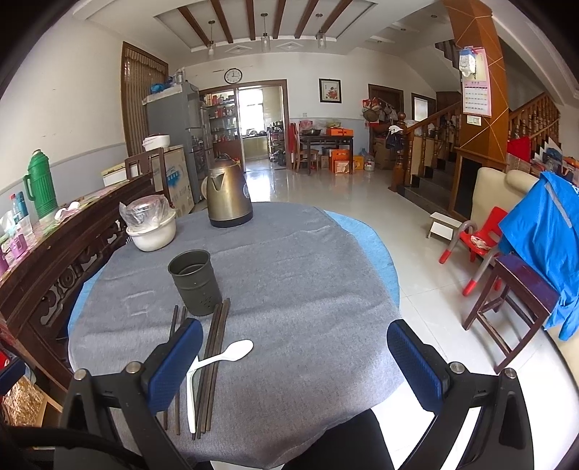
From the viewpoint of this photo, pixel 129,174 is 1.4 m away.
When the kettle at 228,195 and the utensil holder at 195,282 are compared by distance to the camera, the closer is the utensil holder.
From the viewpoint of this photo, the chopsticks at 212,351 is 0.3 m away.
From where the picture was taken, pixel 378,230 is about 1.9 m away.
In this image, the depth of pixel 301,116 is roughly 3.9 m.
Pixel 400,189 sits 2.8 m from the camera.
